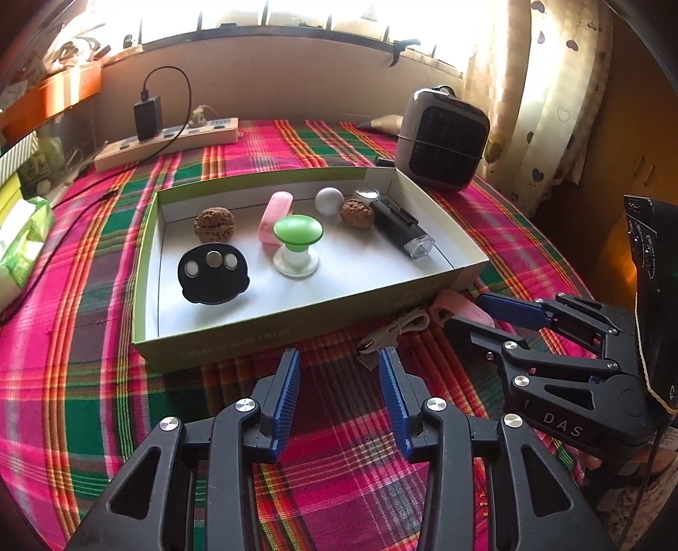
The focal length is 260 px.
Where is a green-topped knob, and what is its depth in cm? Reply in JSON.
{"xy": [297, 232], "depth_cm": 16.5}
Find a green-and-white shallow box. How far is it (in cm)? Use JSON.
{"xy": [363, 278], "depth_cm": 19.3}
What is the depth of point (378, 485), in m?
0.106
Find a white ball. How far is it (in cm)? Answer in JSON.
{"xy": [328, 199], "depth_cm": 22.1}
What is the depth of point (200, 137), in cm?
30.3
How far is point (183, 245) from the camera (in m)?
0.182
